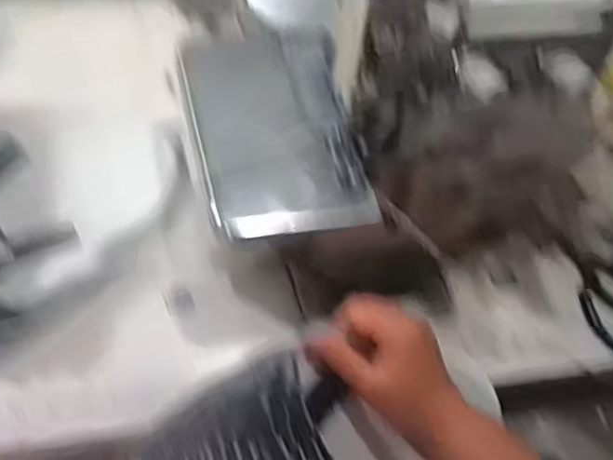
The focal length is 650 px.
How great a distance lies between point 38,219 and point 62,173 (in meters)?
0.050

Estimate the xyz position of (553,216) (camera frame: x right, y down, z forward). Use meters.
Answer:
(0.238, -0.011, 0.690)

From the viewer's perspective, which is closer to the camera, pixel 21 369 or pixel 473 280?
pixel 21 369

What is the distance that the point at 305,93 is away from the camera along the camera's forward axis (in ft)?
1.900

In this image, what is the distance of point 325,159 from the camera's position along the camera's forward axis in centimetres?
52.9

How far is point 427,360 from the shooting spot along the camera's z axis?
49.4 centimetres

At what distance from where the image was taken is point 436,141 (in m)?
0.539

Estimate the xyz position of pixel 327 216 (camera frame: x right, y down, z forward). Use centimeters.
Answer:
(1.4, -0.9, 50.1)

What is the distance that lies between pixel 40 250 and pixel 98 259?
0.195ft

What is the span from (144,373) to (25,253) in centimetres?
15.5

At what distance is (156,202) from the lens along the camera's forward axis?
0.587 meters

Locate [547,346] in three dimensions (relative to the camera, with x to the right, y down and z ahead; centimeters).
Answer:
(20.8, 10.5, 60.7)

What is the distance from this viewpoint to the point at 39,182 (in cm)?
57.5

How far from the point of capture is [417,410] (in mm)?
490

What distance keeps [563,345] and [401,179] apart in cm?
21.4

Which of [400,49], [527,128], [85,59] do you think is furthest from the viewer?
[85,59]

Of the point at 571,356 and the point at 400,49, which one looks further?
the point at 571,356

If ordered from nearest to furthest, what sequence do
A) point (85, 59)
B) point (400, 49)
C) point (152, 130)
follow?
point (400, 49)
point (152, 130)
point (85, 59)

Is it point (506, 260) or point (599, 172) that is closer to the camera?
point (506, 260)

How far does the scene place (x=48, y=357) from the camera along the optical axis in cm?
48.7

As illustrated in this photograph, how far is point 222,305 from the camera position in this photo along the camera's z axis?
1.818 feet

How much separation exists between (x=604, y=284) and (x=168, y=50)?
0.496 meters

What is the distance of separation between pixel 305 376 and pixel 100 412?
0.169 meters
